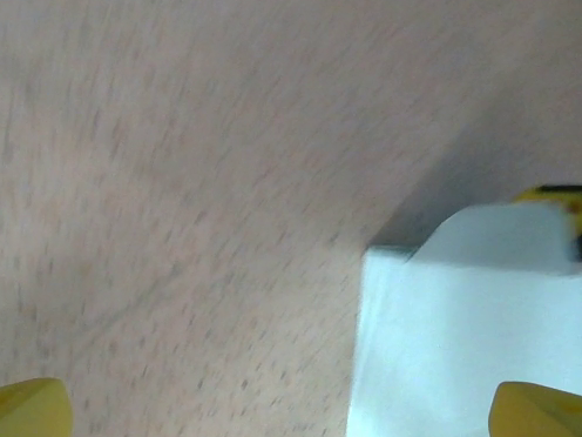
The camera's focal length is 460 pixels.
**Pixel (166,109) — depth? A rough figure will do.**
Approx. 23 cm

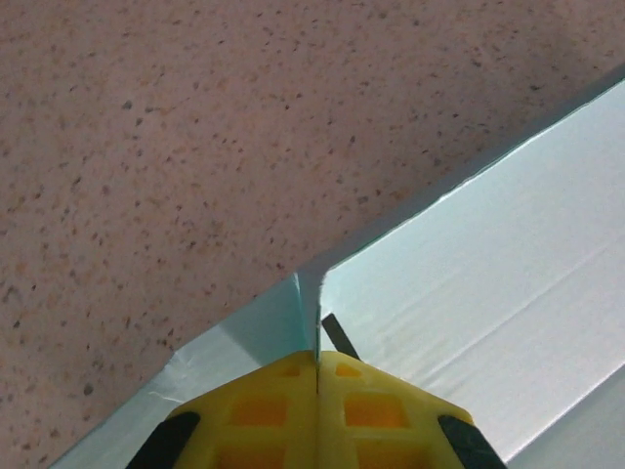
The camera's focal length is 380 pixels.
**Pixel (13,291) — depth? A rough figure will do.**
Approx. 13 cm

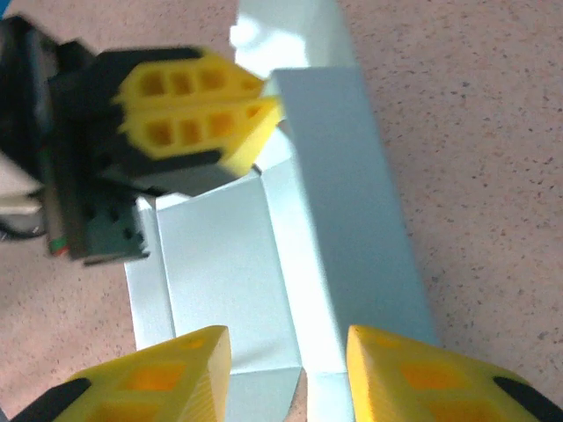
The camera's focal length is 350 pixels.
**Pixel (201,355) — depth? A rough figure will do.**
Approx. 7 cm

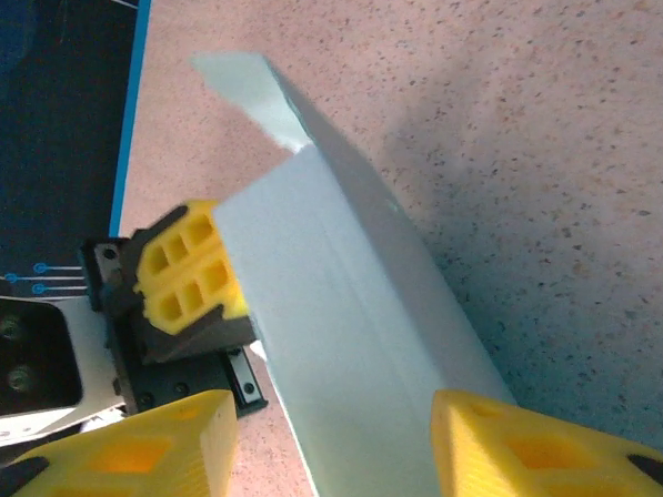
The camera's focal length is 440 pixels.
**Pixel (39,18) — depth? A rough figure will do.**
Approx. 59 cm

